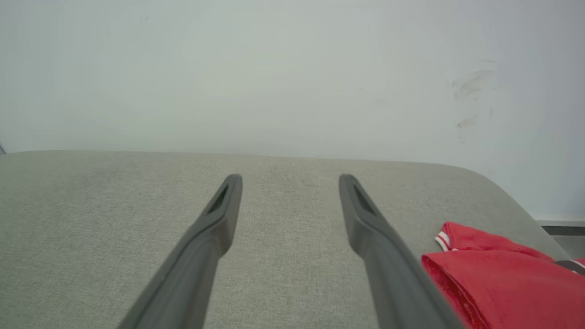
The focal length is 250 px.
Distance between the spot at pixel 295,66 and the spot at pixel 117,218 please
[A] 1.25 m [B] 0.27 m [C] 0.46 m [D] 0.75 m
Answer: [C] 0.46 m
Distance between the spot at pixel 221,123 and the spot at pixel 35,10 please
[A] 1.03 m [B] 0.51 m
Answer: [B] 0.51 m
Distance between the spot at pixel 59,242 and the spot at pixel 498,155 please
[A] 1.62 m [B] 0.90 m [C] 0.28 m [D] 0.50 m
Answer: [B] 0.90 m
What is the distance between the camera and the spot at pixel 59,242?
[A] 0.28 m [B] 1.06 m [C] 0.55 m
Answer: [A] 0.28 m
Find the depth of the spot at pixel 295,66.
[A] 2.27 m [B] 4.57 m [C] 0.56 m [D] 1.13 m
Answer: [C] 0.56 m
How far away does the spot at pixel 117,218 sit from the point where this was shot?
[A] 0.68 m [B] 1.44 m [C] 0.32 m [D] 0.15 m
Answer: [C] 0.32 m
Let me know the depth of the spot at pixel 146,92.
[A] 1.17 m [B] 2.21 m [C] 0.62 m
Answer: [C] 0.62 m
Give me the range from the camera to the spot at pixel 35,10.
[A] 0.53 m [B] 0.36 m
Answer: [A] 0.53 m
